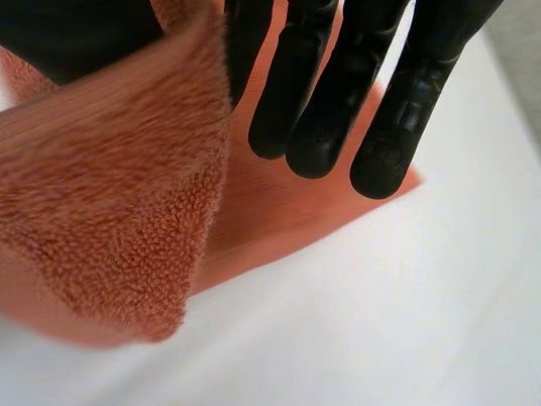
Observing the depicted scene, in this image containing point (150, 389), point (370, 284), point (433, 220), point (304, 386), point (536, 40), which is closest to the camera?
point (150, 389)

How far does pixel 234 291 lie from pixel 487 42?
0.589 meters

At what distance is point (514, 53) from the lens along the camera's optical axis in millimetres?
595

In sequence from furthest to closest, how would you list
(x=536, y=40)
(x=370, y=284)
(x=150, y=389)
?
(x=536, y=40) > (x=370, y=284) > (x=150, y=389)

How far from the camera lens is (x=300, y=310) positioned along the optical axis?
25.5 centimetres

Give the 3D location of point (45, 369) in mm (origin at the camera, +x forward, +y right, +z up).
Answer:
(166, -95, -70)

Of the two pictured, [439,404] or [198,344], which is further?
[439,404]

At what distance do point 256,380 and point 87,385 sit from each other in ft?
0.304

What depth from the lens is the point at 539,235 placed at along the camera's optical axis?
0.533 meters

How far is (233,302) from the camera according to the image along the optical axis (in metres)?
0.227

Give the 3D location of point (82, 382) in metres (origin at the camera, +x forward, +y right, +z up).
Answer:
(0.173, -0.083, -0.079)

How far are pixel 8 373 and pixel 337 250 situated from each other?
0.672 feet

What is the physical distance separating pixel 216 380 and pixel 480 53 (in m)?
0.582

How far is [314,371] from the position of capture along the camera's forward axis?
0.252 m

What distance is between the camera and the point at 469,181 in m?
0.446

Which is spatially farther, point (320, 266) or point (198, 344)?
point (320, 266)

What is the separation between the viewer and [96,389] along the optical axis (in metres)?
0.176

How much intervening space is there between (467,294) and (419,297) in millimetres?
80

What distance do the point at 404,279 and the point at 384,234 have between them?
4.0cm

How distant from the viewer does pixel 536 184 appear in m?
0.575

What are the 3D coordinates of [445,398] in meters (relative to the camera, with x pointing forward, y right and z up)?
(0.325, 0.139, -0.155)

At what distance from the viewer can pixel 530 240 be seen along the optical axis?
1.673 feet

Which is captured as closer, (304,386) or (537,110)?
(304,386)
